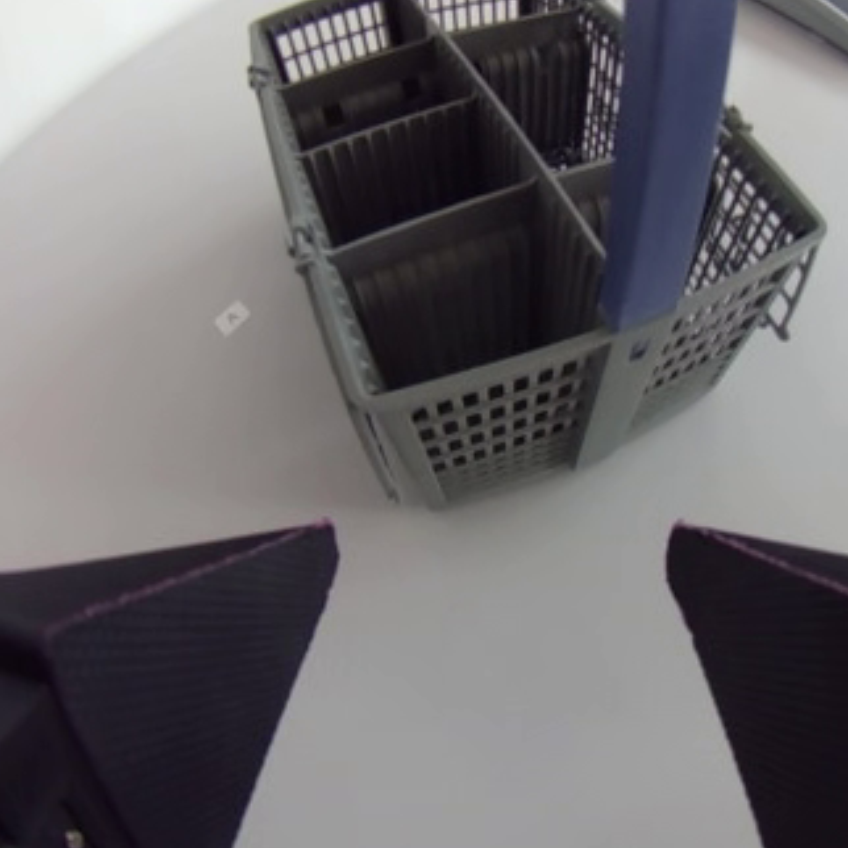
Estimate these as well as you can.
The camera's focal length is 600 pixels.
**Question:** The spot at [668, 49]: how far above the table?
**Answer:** 193 mm

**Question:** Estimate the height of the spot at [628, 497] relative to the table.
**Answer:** 0 mm

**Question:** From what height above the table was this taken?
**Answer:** 245 mm

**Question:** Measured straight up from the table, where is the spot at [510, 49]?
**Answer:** 96 mm

